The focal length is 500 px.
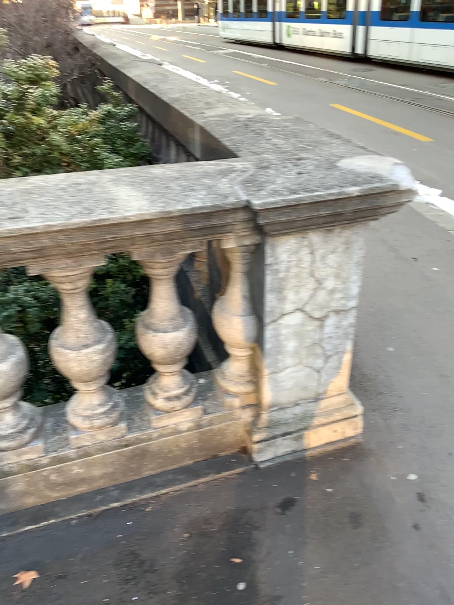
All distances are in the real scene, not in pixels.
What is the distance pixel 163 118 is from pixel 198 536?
2137mm

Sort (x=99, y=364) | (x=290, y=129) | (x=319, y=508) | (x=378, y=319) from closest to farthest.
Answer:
(x=99, y=364)
(x=319, y=508)
(x=290, y=129)
(x=378, y=319)

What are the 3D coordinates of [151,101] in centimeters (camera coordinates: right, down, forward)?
(-43, -113, 291)

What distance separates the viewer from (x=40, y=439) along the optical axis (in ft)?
5.46

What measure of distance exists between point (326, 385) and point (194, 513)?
65cm

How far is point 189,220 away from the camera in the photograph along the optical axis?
1306 mm

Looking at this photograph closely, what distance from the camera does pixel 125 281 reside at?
2654 millimetres

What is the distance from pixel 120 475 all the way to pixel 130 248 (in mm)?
886

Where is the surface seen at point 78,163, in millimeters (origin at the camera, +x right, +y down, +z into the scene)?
(-818, -735, 2766)

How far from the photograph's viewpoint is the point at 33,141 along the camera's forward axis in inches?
107

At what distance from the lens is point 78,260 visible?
1.35 m

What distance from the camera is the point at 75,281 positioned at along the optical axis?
144 centimetres

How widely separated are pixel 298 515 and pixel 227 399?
18.0 inches

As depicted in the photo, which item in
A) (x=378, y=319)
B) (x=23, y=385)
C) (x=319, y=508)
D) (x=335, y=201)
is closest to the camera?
(x=335, y=201)

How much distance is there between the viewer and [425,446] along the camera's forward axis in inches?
76.5

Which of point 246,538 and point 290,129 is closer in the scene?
point 246,538

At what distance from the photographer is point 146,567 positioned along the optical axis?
155cm

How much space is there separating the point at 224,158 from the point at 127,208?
0.51 metres

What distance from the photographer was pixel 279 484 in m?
1.80

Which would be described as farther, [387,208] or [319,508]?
[319,508]

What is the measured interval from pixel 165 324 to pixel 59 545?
793 millimetres

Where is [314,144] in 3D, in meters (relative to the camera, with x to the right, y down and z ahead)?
(0.29, -0.51, 1.67)

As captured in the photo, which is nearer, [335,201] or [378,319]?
[335,201]
